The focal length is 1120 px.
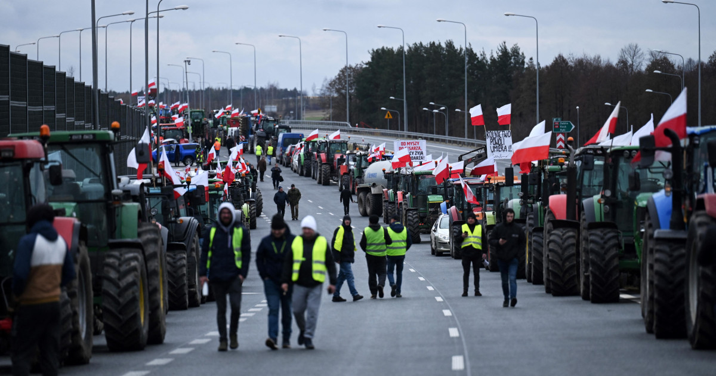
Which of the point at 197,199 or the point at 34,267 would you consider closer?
the point at 34,267

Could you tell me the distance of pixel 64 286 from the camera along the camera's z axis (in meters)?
11.0

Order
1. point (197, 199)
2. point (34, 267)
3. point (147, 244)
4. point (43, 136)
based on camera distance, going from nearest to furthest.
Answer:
point (34, 267)
point (43, 136)
point (147, 244)
point (197, 199)

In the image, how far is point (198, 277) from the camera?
21.8 meters

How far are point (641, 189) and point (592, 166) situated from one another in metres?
1.58

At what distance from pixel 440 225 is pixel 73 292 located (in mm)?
24527

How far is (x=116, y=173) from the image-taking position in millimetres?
14266

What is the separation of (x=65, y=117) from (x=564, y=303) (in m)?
17.3

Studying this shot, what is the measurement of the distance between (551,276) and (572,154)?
2.25m

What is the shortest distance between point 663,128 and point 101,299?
7100 millimetres

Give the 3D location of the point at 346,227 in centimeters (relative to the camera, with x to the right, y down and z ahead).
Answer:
(-21, 77, 2166)

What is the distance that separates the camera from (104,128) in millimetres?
41594

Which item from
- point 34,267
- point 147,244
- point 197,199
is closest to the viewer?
point 34,267

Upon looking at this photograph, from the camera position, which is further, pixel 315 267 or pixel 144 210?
pixel 144 210

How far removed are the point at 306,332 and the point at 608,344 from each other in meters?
3.62

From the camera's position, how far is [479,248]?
2219 cm

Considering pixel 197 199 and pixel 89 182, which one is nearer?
pixel 89 182

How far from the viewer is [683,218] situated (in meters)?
13.7

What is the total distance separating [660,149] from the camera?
13742 millimetres

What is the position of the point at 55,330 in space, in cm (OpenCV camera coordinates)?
(-284, 133, 1052)

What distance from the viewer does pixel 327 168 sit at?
64.4 metres

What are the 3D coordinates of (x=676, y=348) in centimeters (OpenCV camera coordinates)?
(359, 182, 1268)

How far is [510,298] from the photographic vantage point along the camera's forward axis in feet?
63.8
